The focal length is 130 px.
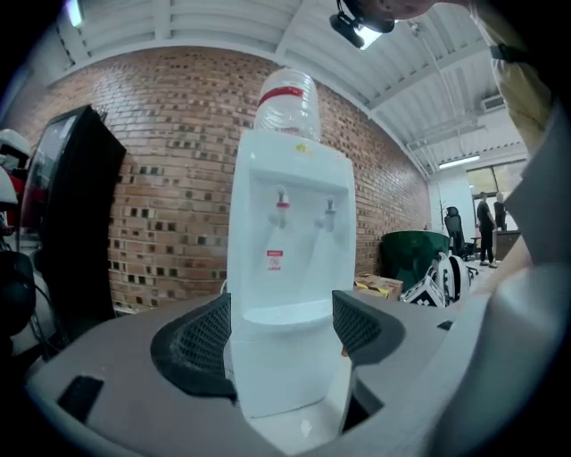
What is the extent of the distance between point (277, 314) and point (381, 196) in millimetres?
1724

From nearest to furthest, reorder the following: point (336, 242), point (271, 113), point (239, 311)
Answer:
point (239, 311) → point (336, 242) → point (271, 113)

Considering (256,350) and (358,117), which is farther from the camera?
(358,117)

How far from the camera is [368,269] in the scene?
1211mm

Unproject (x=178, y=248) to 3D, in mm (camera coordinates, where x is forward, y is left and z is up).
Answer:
(595, 548, -107)

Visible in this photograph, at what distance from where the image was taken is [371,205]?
4.155 feet

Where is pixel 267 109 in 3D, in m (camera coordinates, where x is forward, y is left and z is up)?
(0.352, 0.054, 0.387)

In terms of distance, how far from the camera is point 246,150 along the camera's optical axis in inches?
9.48

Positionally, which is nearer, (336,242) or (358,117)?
(336,242)

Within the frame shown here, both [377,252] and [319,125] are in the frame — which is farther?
[377,252]

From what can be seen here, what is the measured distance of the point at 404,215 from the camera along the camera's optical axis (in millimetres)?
1711

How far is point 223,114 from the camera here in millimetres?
691

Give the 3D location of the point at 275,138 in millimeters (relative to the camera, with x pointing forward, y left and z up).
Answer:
(259, 19, 193)

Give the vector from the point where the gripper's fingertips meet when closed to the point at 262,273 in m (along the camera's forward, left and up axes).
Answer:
(0.157, 0.051, -0.041)

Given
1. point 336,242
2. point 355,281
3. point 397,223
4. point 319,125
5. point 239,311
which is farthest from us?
point 397,223

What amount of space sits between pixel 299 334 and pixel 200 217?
689mm

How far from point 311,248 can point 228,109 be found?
104.7 cm

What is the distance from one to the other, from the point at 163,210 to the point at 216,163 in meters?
0.387

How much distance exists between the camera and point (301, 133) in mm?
357

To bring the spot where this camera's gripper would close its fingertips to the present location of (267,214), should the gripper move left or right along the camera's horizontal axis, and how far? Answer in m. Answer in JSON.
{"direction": "left", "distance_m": 0.041}

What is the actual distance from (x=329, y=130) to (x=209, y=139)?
1.047 m

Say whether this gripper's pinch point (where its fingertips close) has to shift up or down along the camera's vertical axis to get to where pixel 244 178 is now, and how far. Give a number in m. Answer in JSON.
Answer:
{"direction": "up", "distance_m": 0.146}

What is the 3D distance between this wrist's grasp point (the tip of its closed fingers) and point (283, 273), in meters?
0.178

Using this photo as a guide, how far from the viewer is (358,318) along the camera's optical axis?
60 millimetres

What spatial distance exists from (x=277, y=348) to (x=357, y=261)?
1138 mm

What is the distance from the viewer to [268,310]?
0.836 ft

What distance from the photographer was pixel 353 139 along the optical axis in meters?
1.226
